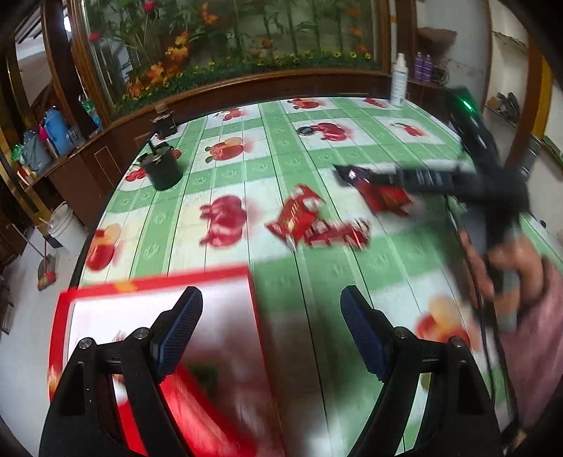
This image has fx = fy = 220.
What's the depth to the white bottle at (399, 79), in cm? A rough figure will do. Use a full sentence.

The white bottle at (399, 79) sits 42 cm from the camera.

How far away from the viewer does the table at (352, 158) sit, in cm? A rough figure will do. Use a full sentence.

The table at (352, 158) appears at a camera distance of 32 cm.

distance from camera to the red-rimmed box at (155, 302), in cm? A rough figure will do. Use a full sentence.

The range from the camera to the red-rimmed box at (155, 302) is 19 cm.

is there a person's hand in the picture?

yes, there's a hand on the right side, holding a black device.

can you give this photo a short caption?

a gripper reaching over a checked tablecloth with small packets on it

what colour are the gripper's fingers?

black

